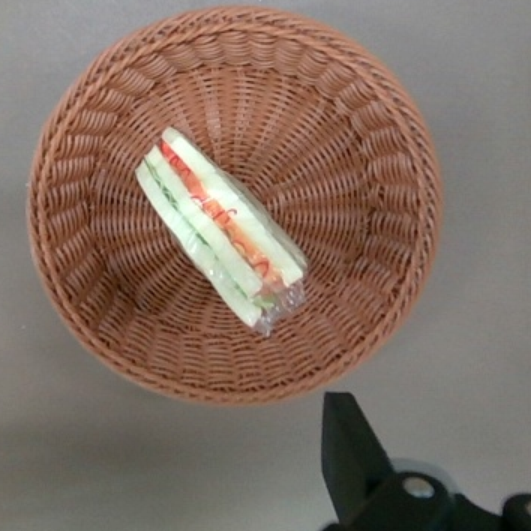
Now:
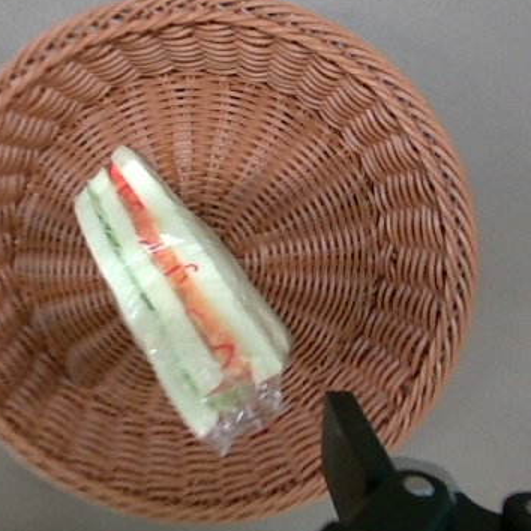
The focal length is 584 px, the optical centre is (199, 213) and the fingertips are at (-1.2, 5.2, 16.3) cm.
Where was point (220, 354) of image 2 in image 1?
[259, 269]
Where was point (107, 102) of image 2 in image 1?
[152, 94]
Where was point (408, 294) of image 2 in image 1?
[394, 220]
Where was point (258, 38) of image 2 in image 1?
[265, 38]
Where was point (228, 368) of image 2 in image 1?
[266, 277]
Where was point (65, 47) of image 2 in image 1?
[124, 58]
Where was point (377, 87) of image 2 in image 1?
[356, 68]
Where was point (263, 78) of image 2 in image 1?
[270, 65]
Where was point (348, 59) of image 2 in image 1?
[333, 48]
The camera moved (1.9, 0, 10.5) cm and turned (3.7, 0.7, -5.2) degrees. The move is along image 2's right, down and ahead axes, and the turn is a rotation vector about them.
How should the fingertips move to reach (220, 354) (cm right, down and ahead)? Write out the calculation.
Same point in image 1: (259, 269)
Lens distortion: small
Corrected for the turn = (259, 269) rotated by (-3.7, -0.7, 5.2) degrees = (245, 312)
Disparity in y = 312 - 354 = -42 px
Pixels from centre = 312 - 213 = 99 px
Depth = (focal length · move down - pixels from centre · move ahead) / disparity = (584 · 0 - 99 · 10.5) / (-42) = (0 - 1039.5) / (-42) = -1039.5 / (-42) = 24.8 cm
Right of the camera = (x - centre x) · depth / focal length = (220 - 199) · 24.8 / 584 = 0.9 cm
Down from the camera = (y - centre y) · depth / focal length = (354 - 213) · 24.8 / 584 = 6.0 cm
Offset = (right, down, depth) - fingertips = (0.9, 6.0, 24.8) - (-1.2, 5.2, 16.3) = (2.1, 0.8, 8.5) cm
Between the fingers? no
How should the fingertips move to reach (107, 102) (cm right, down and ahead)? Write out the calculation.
Same point in image 1: (152, 94)
Lens distortion: small
Corrected for the turn = (152, 94) rotated by (-3.7, -0.7, 5.2) degrees = (155, 129)
Disparity in x = 155 - 107 = 48 px
Pixels from centre = 155 - 199 = -44 px
Depth = (focal length · move right - pixels from centre · move ahead) / disparity = (584 · 1.9 - (-44) · 10.5) / 48 = (1109.6 - (-462)) / 48 = 1571.6 / 48 = 32.7 cm
Right of the camera = (x - centre x) · depth / focal length = (107 - 199) · 32.7 / 584 = -5.2 cm
Down from the camera = (y - centre y) · depth / focal length = (102 - 213) · 32.7 / 584 = -6.2 cm
Offset = (right, down, depth) - fingertips = (-5.2, -6.2, 32.7) - (-1.2, 5.2, 16.3) = (-4.0, -11.4, 16.4) cm
Between the fingers? no
